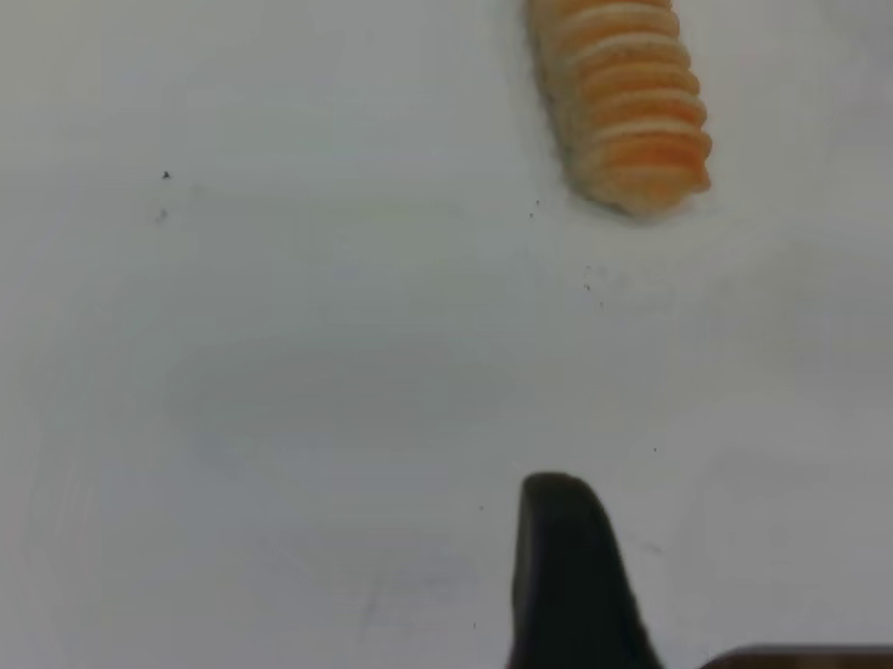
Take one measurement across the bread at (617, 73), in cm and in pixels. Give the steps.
Actual size: about 6.2 cm
Opposite edges: (547, 95), (685, 52)
Size in pixels = sqrt((685 - 547)^2 + (95 - 52)^2) = 145 px
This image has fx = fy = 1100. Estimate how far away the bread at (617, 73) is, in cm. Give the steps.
Depth = focal length * actual size / size in pixels = 1100 * 6.2 / 145 = 47.0 cm
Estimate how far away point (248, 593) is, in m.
0.41
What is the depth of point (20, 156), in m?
0.50
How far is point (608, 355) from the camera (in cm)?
46.5
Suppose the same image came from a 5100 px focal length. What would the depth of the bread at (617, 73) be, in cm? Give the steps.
Depth = focal length * actual size / size in pixels = 5100 * 6.2 / 145 = 218.1 cm
